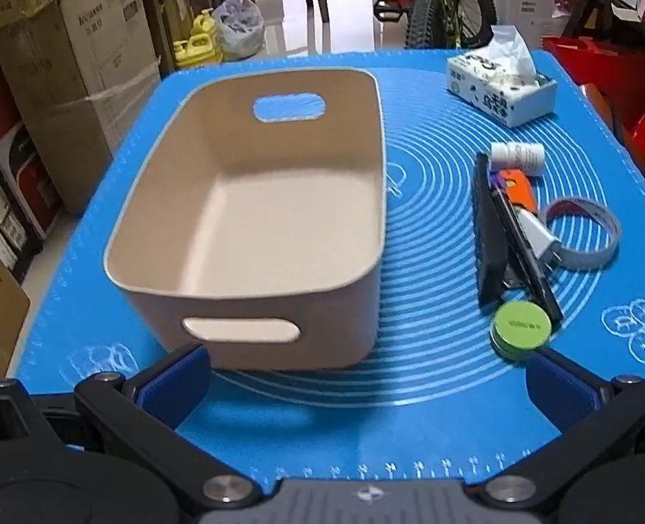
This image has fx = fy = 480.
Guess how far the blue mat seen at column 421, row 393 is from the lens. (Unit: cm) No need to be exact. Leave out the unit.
35
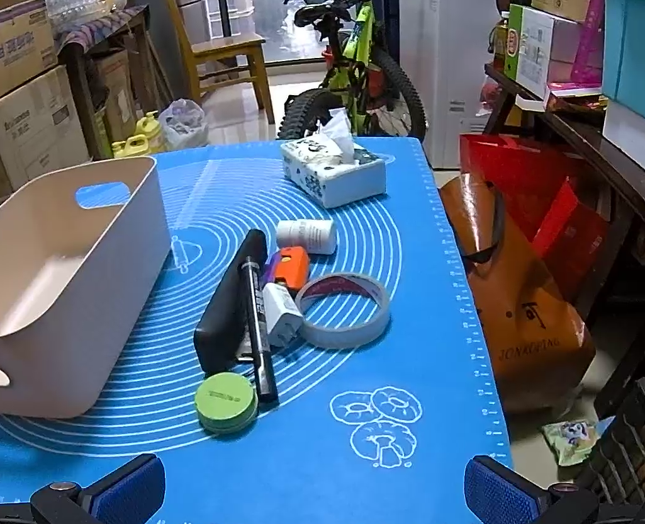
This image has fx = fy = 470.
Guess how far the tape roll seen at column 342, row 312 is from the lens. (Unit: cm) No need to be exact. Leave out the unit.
44
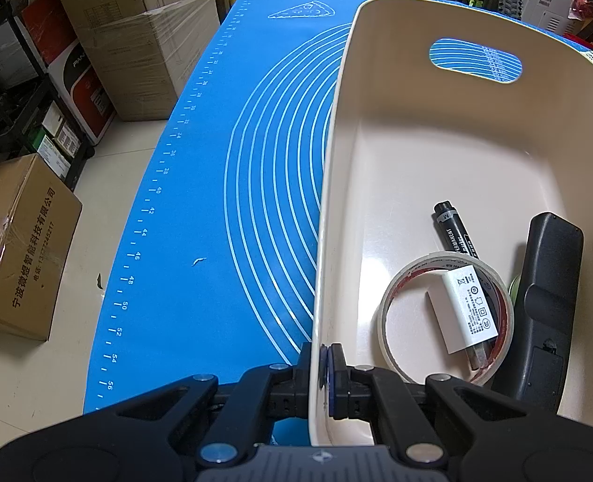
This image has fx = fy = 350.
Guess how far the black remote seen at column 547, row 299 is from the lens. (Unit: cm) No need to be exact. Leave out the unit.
17
